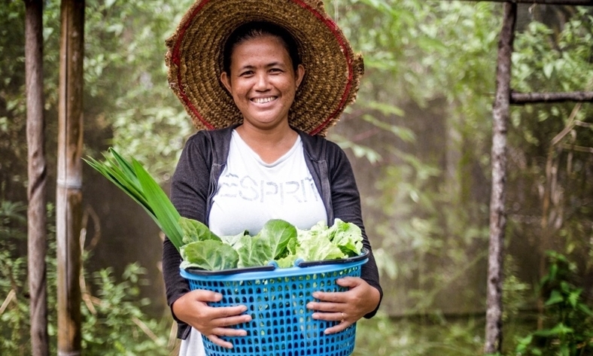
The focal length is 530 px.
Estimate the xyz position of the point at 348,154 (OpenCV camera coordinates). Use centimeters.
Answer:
(40, -18, 408)

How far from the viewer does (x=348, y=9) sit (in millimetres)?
3771

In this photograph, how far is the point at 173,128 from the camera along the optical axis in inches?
142

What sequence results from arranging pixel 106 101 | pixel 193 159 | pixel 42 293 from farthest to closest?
pixel 106 101, pixel 42 293, pixel 193 159

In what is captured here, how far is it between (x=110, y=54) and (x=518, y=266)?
3.12 m

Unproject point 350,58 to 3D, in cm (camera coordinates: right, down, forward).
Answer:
(20, -44, 195)

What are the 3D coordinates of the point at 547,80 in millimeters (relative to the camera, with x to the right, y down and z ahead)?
(1610, -628, 3395)

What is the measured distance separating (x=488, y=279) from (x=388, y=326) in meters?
1.17

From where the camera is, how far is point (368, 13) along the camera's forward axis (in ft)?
12.5

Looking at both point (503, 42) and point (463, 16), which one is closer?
point (503, 42)

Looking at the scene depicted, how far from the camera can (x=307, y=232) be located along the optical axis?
60.9 inches

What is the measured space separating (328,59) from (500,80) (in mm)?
1266

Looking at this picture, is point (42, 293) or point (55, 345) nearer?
point (42, 293)

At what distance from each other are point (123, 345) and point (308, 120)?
199cm

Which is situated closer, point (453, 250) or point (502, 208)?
point (502, 208)

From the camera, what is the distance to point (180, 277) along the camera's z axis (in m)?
1.55

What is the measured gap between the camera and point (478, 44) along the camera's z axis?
372cm

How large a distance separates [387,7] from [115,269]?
2362mm

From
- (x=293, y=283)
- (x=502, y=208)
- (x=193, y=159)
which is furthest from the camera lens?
(x=502, y=208)

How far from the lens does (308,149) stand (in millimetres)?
1861

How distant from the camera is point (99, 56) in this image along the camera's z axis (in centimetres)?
320

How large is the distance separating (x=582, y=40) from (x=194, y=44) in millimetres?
2518

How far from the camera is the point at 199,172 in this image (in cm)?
170
